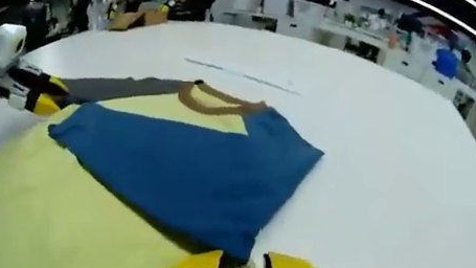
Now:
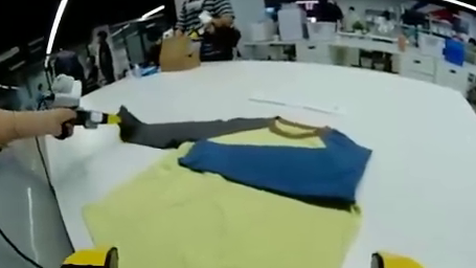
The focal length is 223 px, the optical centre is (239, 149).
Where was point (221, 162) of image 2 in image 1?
[87, 138]
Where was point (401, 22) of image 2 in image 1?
[395, 25]
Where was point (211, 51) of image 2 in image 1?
[182, 11]
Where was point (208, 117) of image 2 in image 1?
[122, 75]
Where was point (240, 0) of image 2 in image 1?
out of view
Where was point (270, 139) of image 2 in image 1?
[171, 111]
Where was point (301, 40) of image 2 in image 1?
[285, 16]
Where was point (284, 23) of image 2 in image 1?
out of view
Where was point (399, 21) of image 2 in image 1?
[393, 24]
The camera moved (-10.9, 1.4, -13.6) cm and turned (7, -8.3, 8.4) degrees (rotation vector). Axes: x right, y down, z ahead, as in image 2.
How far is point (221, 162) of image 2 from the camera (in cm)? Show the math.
In image 1: (87, 138)
Lens distortion: too large to triangulate
Estimated depth ≈ 37.2 cm
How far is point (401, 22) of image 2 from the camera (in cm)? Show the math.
In image 1: (395, 25)
Lens distortion: too large to triangulate
Estimated depth ≈ 343.8 cm
